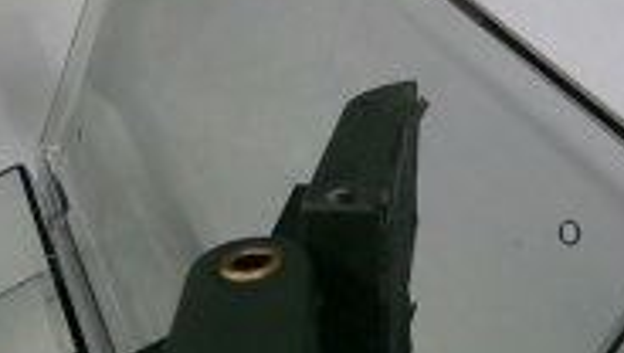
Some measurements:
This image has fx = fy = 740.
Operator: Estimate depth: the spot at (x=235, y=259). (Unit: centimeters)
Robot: 7.4 cm
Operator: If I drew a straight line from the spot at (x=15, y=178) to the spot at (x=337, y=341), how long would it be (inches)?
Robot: 7.8 in
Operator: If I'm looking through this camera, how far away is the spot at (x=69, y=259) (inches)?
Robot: 8.7 in
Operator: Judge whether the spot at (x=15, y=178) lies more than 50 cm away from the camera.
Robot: No
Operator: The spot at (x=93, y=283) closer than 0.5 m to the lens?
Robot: Yes
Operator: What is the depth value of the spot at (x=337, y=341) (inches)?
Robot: 2.9 in
